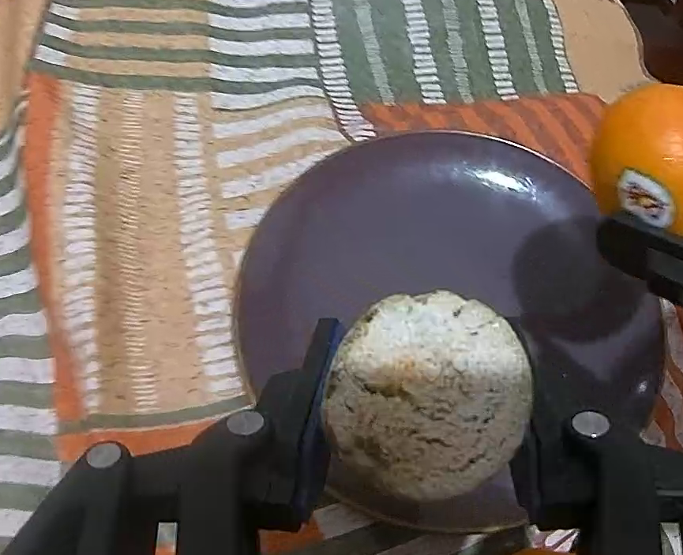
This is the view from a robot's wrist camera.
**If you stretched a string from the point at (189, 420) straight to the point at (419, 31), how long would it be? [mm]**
~306 millimetres

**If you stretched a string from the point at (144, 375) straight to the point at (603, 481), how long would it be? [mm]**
~178 millimetres

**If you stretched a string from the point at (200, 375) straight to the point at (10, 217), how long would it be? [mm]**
~146 millimetres

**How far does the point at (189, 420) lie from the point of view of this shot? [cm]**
Somewhere near 18.6 centimetres.

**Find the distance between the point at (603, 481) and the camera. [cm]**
Roughly 6.2 centimetres from the viewpoint.

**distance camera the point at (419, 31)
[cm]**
Roughly 32.9 centimetres.

